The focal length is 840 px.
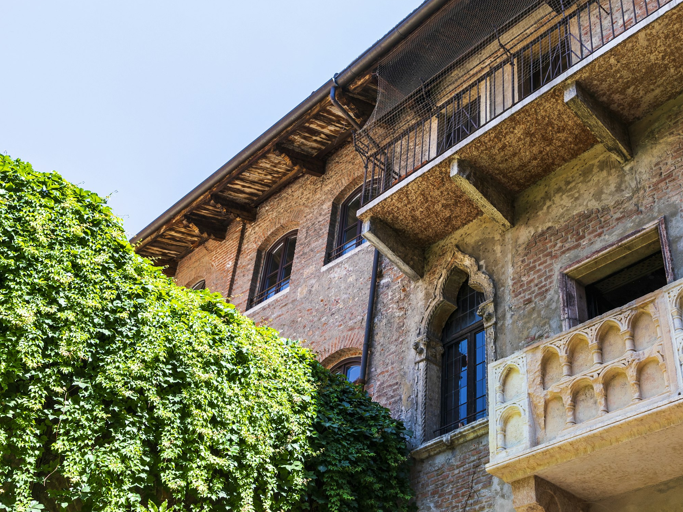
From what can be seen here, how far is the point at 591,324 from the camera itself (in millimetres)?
6894

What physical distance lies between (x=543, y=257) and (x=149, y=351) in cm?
442

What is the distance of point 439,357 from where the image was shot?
397 inches

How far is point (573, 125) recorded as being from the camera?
360 inches

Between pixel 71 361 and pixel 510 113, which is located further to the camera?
pixel 510 113

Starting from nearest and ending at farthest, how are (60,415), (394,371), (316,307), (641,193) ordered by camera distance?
(60,415), (641,193), (394,371), (316,307)

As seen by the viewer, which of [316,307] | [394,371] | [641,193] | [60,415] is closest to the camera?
[60,415]

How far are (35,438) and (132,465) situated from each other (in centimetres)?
77

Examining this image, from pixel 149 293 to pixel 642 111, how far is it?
5469 mm

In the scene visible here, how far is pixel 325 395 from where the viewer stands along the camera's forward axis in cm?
889

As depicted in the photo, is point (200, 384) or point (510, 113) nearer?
point (200, 384)

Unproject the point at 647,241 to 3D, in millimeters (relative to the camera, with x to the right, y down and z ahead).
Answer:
(3048, -147, 8327)

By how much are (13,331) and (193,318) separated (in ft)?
5.49

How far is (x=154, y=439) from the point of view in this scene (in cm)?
699

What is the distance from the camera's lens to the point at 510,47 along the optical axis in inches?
426

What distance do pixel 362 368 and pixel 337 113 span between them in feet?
14.6

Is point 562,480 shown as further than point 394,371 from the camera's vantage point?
No

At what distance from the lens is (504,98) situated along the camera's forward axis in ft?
32.9

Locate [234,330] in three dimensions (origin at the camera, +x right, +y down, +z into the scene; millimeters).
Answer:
(-1033, 724, 8181)

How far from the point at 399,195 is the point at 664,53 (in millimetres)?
3436

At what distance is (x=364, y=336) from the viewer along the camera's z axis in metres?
11.2

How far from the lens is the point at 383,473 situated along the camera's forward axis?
878 centimetres

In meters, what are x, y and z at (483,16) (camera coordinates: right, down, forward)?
(1.81, -3.05, 10.76)
